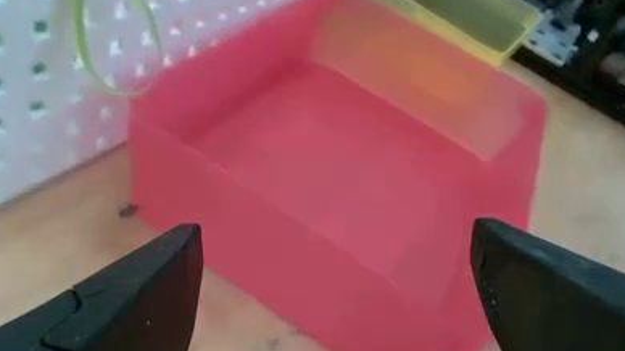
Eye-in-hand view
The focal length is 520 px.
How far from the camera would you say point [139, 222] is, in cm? The camera is 26.2cm from point [139, 222].
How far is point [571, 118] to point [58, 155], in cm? It's about 49.1cm.
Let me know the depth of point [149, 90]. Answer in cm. The depth is 23.7cm.
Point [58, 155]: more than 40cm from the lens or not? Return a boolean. false
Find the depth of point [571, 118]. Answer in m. The depth is 0.545m.
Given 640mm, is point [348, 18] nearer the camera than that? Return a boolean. true
